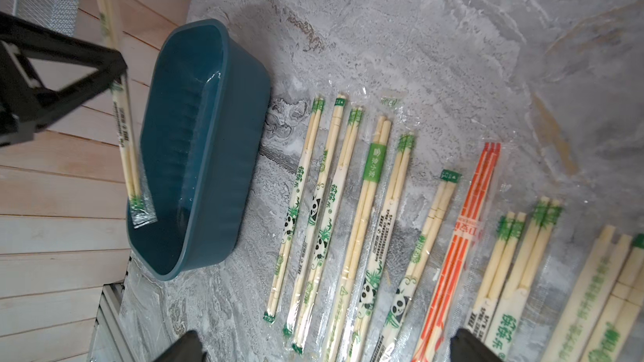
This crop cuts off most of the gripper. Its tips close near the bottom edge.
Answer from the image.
How far left or right should I steer the arm to line up with the shallow dark teal plastic tray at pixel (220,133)? Give it in meters. Format: JSON Count right as positive. Answer: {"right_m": -0.104}
Report the depth value at the shallow dark teal plastic tray. Give it in meters. Format: JSON Answer: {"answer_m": 0.241}
